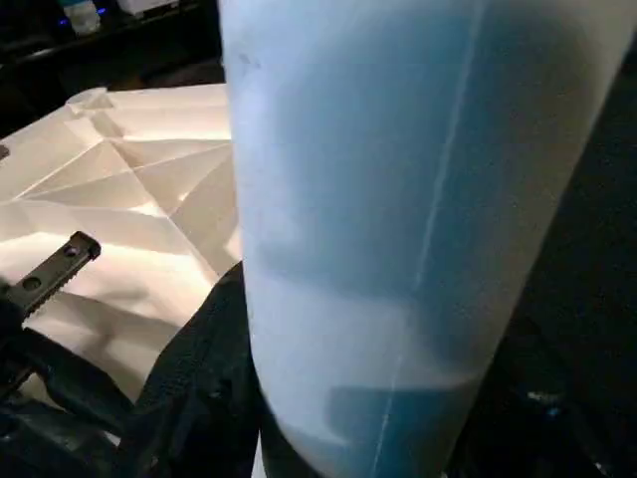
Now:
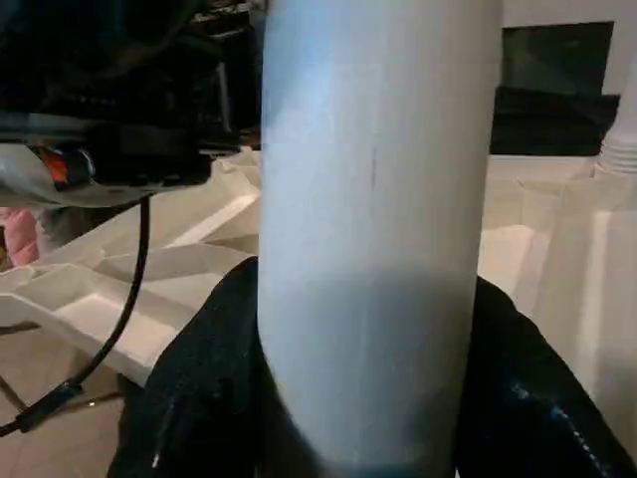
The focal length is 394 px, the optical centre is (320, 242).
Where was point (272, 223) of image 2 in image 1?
moved
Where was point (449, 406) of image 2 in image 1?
on the gripper
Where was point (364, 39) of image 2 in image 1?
out of view
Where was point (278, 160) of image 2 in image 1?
moved
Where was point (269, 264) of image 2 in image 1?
moved
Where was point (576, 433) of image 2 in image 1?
on the gripper
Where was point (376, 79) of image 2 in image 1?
out of view
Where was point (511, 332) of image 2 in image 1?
on the gripper
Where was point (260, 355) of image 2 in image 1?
on the gripper
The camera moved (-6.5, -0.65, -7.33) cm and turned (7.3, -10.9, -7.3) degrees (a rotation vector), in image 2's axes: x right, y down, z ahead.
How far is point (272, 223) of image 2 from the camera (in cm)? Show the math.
In image 1: it moved, so can't triangulate
Estimated depth ≈ 7.5 cm
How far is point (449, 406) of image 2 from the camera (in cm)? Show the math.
In image 1: it moves with the camera, so can't triangulate
Estimated depth ≈ 7.6 cm
